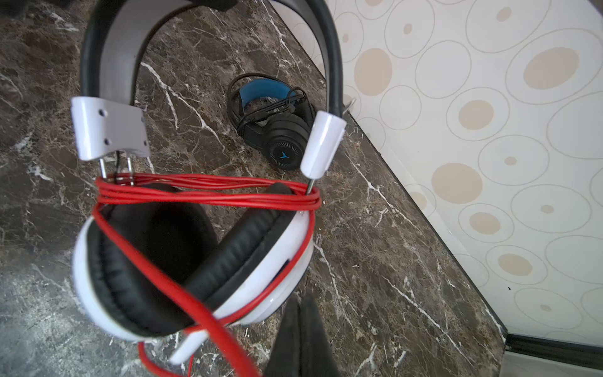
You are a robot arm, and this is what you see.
Point (431, 235) is at a depth of 56cm.
Point (133, 30) is at a depth of 11cm.
Point (55, 67) is at a depth of 33cm.
Point (498, 237) is at a depth of 50cm.
Point (369, 188) is at a depth of 53cm.
Point (113, 114) is at a depth of 11cm.
Point (132, 19) is at a depth of 11cm.
Taking depth into account, point (113, 114) and point (132, 19) are 5cm apart.
